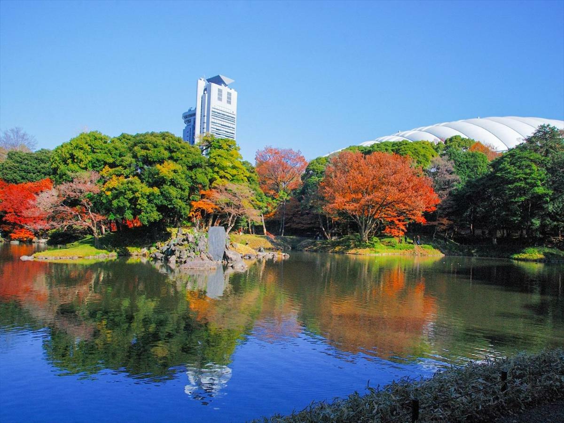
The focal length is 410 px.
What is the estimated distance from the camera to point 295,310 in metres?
10.0

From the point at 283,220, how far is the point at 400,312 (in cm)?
2826

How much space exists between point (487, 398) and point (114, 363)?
495cm

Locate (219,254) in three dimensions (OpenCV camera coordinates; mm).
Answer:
(-3217, 2181, 21000)

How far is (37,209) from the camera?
2300cm

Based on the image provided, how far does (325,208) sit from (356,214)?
2425 mm

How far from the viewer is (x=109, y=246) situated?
2402cm

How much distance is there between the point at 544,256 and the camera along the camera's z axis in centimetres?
2803

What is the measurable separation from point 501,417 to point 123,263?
18.2m

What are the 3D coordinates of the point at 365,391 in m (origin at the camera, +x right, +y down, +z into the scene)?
(1.08, 2.33, 5.30)

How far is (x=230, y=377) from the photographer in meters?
5.75

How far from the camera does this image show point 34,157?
33594 millimetres

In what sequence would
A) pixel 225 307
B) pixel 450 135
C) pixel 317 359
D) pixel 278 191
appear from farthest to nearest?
pixel 450 135 → pixel 278 191 → pixel 225 307 → pixel 317 359

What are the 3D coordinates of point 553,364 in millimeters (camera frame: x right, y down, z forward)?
(3264, 1834, 4926)

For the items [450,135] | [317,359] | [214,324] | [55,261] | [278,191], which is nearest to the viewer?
[317,359]

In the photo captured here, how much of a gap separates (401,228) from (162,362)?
90.4 ft

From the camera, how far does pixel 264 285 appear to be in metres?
13.7

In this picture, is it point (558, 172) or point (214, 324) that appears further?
point (558, 172)

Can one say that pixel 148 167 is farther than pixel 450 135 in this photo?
No

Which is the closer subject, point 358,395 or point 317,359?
point 358,395

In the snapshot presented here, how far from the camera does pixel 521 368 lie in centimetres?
479

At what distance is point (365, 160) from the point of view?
3125 cm

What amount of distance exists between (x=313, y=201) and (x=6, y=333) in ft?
92.9
